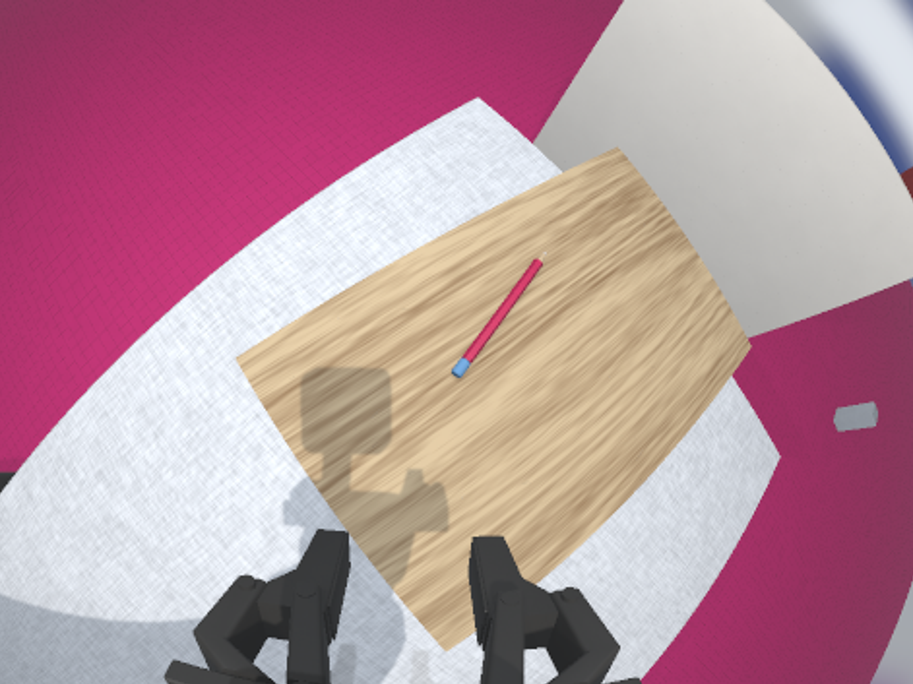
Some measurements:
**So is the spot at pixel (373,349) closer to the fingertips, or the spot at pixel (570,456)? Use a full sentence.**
The hand is nearer to either the spot at pixel (373,349) or the spot at pixel (570,456), and that one is the spot at pixel (373,349).

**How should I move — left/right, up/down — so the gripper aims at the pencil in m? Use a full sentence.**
In the wrist camera view, aligning the jaws with the pencil takes a move of 0.068m to the right and 0.032m up.

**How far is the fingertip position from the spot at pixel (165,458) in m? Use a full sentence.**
The gap from the gripper tips to the spot at pixel (165,458) is around 0.271m.

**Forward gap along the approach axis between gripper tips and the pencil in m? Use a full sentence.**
Looking down the gripper's axis, the fingertips are behind the pencil by 0.253m.

